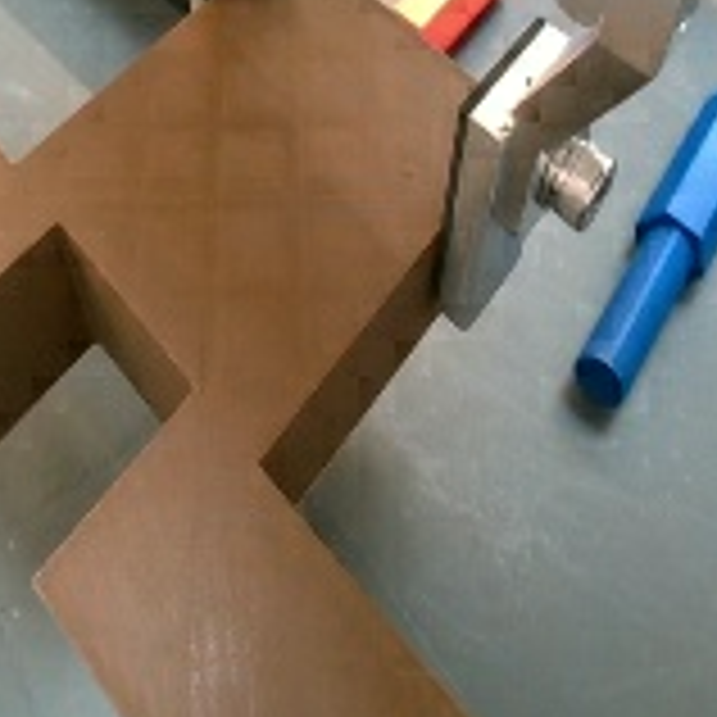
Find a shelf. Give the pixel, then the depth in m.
I can't spot any shelf.

Give the pixel coordinates of any bar.
column 152, row 315

The spot at pixel column 20, row 329 and the spot at pixel column 201, row 533: which one is nearer to the camera?
The spot at pixel column 201, row 533.

